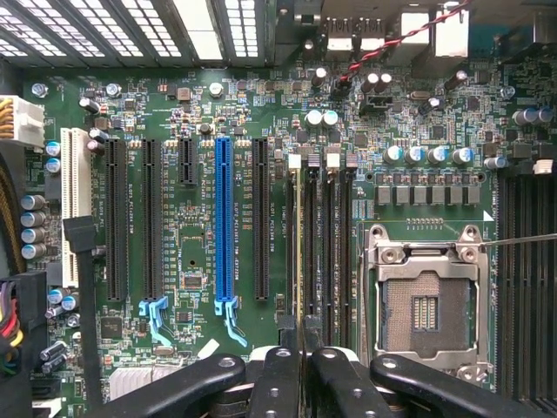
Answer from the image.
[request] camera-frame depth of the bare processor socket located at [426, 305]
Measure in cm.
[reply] About 19.8 centimeters
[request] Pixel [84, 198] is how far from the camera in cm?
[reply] About 18.7 centimeters
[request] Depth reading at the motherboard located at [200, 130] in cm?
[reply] About 19.5 centimeters
